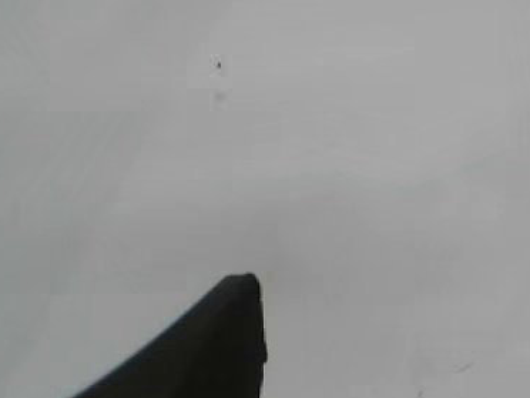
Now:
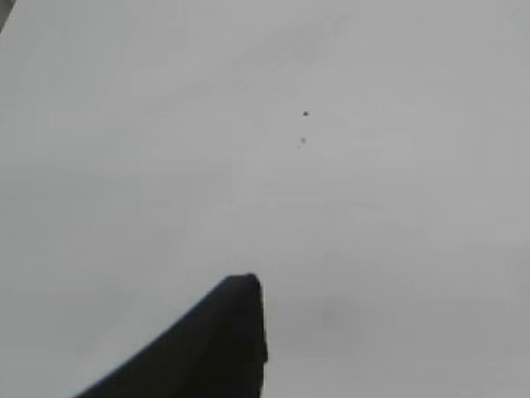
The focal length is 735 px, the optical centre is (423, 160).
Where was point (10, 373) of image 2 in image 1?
out of view
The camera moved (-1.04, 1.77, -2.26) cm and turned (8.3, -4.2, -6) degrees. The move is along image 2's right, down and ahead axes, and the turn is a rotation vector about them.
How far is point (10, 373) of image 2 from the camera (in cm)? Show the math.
Same point in image 1: out of view, so can't triangulate
Depth ≈ 34.0 cm
